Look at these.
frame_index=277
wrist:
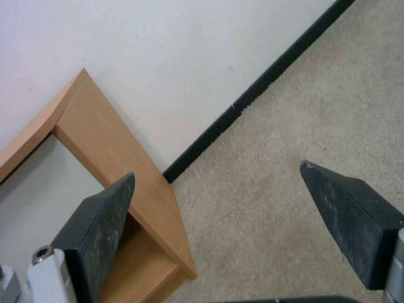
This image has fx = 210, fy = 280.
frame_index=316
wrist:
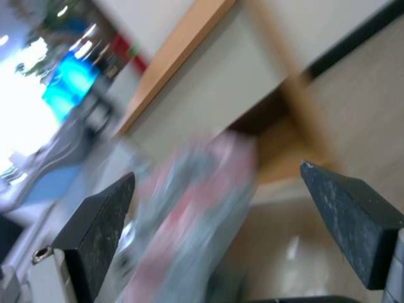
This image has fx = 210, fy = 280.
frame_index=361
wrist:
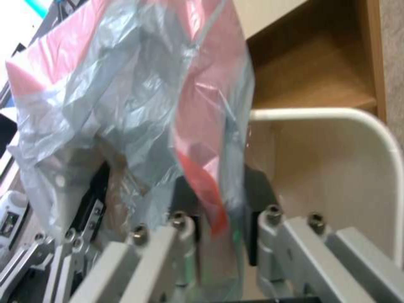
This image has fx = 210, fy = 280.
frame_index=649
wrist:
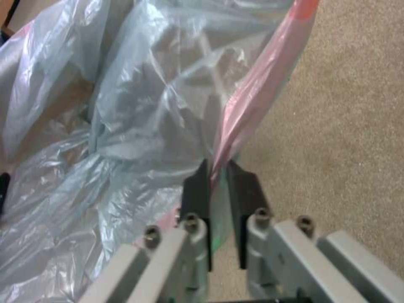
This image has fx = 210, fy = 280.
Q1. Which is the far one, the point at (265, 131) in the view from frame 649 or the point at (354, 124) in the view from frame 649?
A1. The point at (265, 131) in the view from frame 649

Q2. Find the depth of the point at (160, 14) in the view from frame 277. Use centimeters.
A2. 66.6 centimeters

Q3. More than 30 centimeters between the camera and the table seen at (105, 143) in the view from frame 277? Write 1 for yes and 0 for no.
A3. 1

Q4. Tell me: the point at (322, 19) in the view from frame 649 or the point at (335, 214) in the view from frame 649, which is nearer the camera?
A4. The point at (335, 214) in the view from frame 649

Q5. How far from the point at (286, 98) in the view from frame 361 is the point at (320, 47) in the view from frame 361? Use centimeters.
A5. 12.7 centimeters

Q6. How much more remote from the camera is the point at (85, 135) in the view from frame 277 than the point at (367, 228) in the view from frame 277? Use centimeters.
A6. 31.9 centimeters

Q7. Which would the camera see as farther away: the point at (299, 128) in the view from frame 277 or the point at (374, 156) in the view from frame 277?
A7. The point at (299, 128) in the view from frame 277

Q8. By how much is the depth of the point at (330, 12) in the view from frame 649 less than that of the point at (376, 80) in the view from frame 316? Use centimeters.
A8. 11.3 centimeters

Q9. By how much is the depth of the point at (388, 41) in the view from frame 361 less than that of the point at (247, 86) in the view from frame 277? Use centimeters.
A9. 39.8 centimeters

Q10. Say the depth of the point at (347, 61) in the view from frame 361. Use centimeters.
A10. 45.1 centimeters

